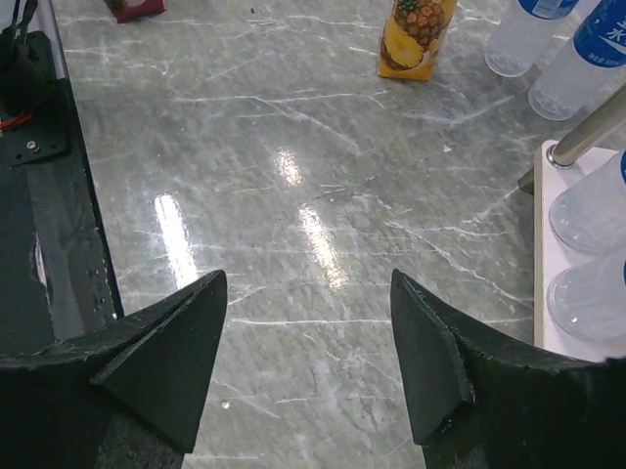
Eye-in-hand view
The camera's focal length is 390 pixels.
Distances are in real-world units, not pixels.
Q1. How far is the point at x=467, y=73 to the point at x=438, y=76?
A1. about 4.0cm

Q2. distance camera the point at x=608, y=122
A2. about 32.8cm

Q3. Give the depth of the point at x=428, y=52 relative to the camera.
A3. about 46.0cm

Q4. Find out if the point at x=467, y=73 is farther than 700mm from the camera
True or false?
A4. false

